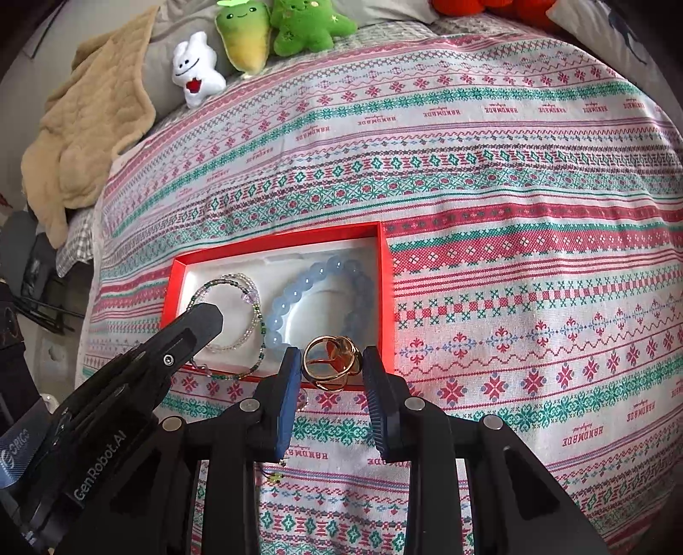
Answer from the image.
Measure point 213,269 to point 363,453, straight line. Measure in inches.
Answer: 7.2 inches or so.
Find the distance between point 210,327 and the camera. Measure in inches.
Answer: I'd say 5.1 inches.
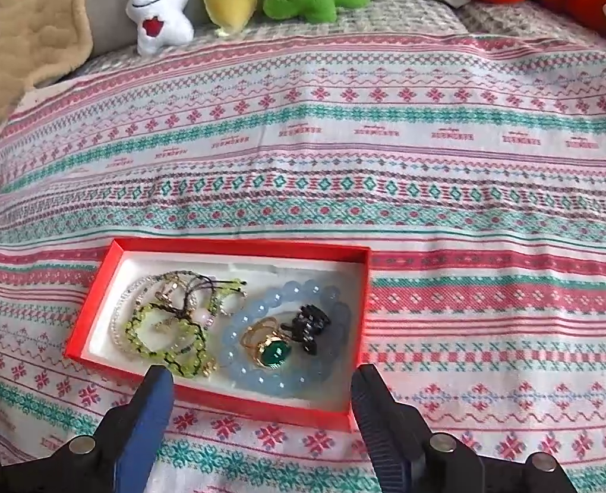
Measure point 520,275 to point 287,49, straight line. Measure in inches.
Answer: 13.5 inches or so.
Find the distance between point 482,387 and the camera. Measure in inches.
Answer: I'd say 7.5 inches.
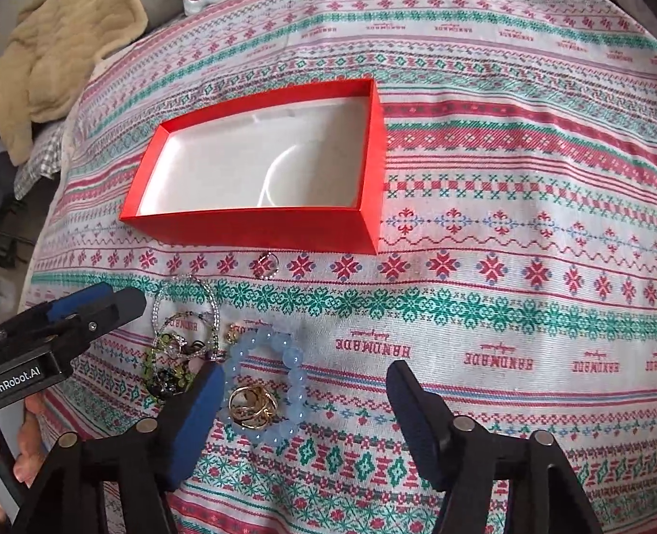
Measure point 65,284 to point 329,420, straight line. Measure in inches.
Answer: 13.4 inches or so.
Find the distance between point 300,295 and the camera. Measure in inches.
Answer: I'd say 6.9 inches.
